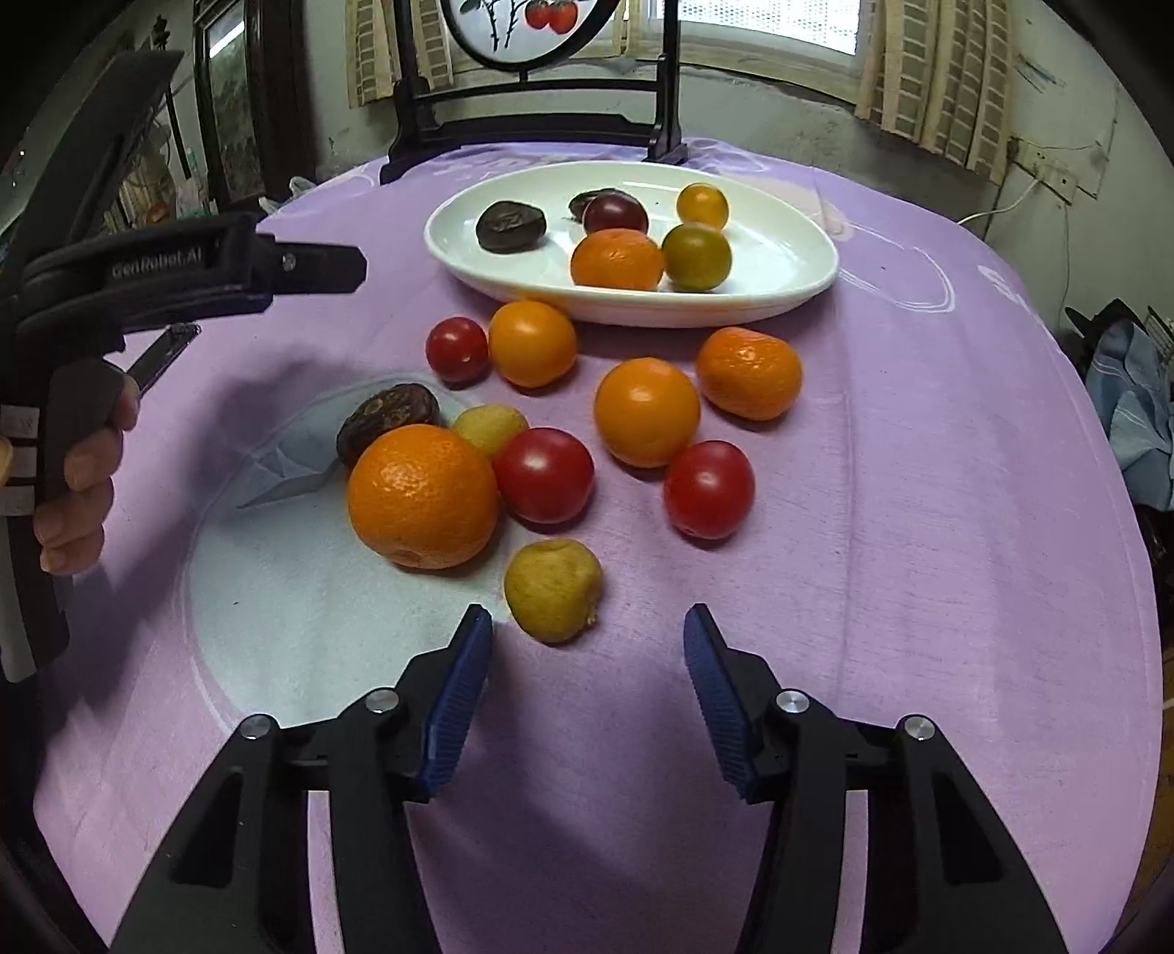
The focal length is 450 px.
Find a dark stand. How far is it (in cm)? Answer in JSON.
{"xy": [422, 137], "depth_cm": 43.0}
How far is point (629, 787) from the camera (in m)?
0.10
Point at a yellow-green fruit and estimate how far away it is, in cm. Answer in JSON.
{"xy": [552, 577], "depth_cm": 11.4}
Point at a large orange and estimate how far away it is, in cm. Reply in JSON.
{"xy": [422, 492], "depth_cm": 11.4}
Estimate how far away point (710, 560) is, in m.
0.14
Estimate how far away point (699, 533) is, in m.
0.13
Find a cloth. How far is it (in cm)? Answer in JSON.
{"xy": [939, 551], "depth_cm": 13.4}
